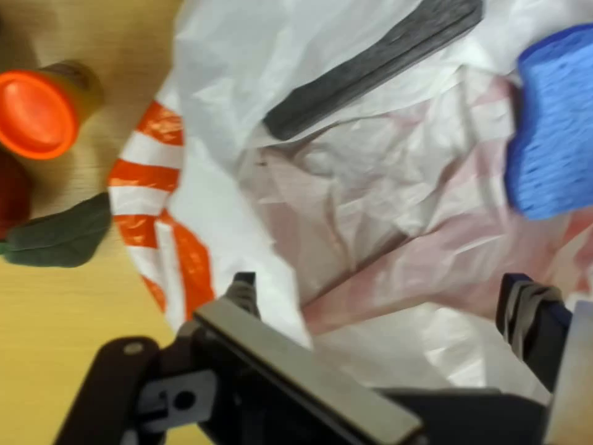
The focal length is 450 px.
The estimated depth of the blue sponge at column 585, row 118 from the camera is 26.9 cm.
The z-distance from the camera to point column 97, row 139 is 32.6 cm.
The real-world distance between point column 335, row 345 and the blue sponge at column 585, row 118 is approximately 22.4 cm.
